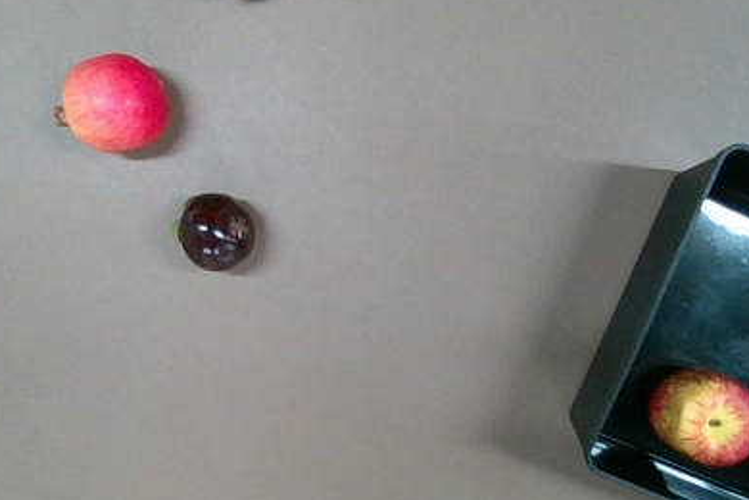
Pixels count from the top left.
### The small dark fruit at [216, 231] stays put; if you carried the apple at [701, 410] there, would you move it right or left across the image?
left

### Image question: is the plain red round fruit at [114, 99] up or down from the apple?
up

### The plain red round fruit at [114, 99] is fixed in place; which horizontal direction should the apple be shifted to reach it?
left

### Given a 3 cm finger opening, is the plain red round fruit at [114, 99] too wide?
yep

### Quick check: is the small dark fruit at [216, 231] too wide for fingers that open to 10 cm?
nope

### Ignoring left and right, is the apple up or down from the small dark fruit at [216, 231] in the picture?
down

